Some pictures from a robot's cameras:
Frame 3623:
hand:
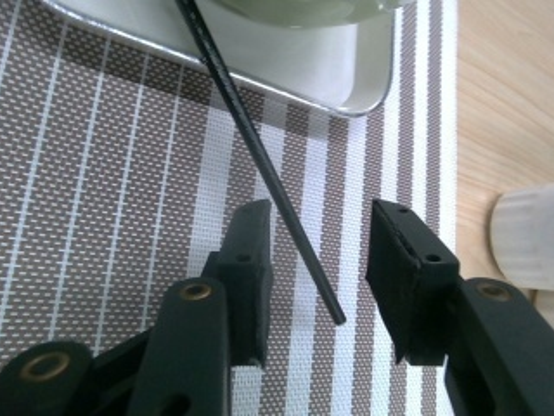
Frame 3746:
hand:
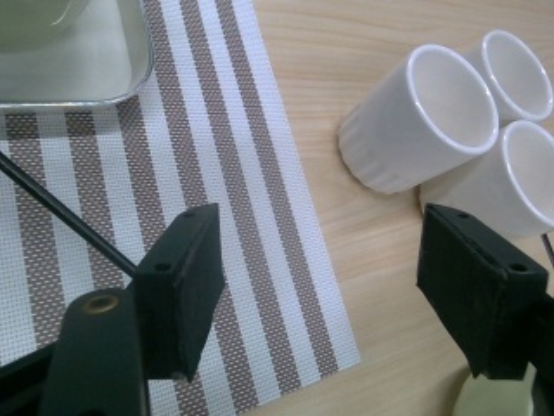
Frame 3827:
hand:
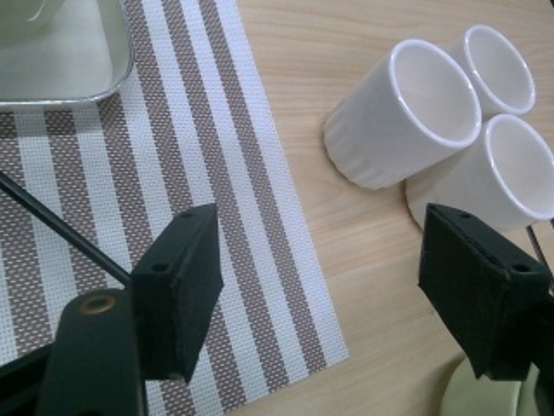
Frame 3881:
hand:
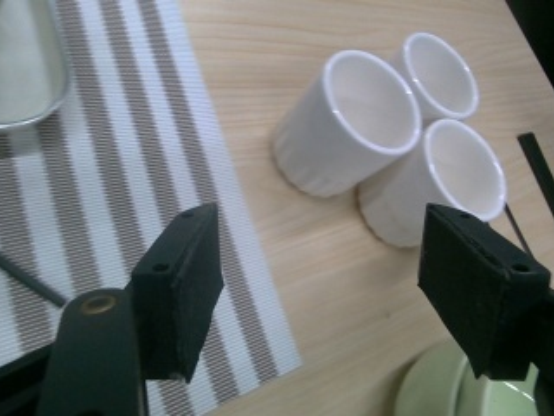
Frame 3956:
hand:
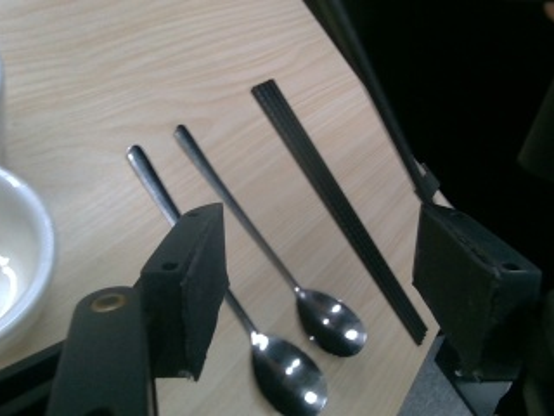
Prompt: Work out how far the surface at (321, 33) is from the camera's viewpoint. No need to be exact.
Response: 0.38 meters

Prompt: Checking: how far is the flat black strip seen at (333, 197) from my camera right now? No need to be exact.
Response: 0.30 meters

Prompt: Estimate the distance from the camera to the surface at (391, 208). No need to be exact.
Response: 0.34 meters

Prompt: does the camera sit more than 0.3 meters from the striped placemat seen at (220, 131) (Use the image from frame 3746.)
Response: No

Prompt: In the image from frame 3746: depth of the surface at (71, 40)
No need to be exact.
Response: 0.18 meters

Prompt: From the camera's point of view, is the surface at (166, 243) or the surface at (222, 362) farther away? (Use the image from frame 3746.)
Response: The surface at (222, 362)

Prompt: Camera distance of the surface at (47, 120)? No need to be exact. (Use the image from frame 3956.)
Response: 0.20 meters

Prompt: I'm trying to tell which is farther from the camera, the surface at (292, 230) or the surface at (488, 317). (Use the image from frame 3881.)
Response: The surface at (292, 230)

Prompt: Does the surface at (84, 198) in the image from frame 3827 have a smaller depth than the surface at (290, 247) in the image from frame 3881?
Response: Yes

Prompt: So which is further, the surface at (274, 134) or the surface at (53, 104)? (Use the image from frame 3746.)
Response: The surface at (274, 134)

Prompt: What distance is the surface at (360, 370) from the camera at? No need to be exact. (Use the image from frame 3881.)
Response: 0.22 meters

